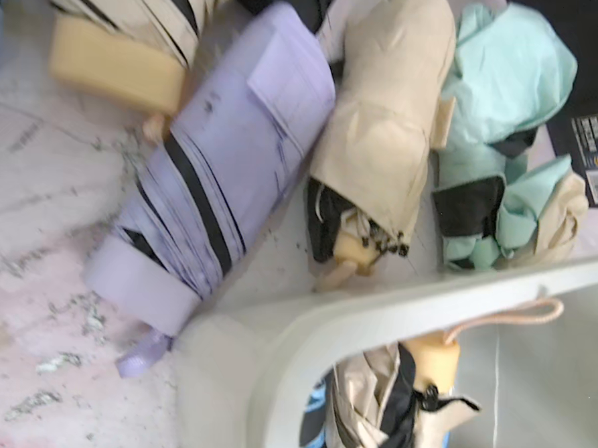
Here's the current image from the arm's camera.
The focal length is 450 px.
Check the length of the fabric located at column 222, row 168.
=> 0.156 m
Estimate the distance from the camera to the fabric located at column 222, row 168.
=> 0.212 m
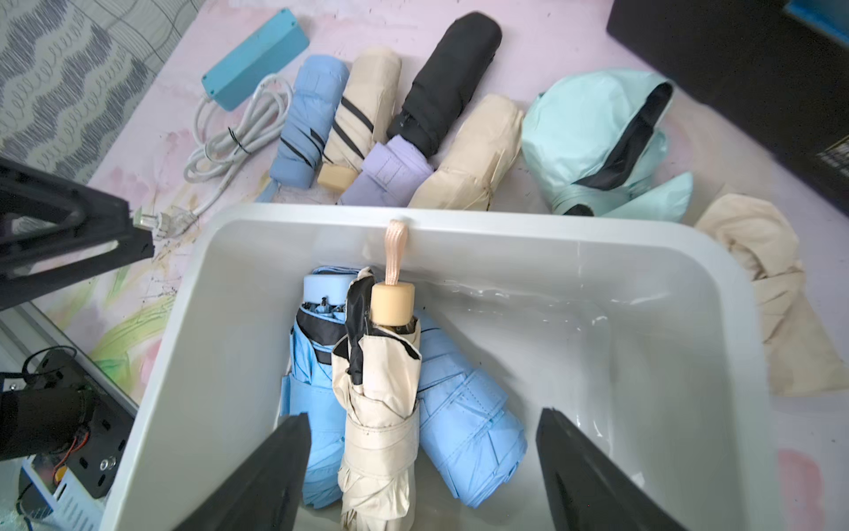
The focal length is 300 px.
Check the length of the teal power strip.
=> 0.156 m
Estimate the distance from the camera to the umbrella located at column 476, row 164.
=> 0.257 m
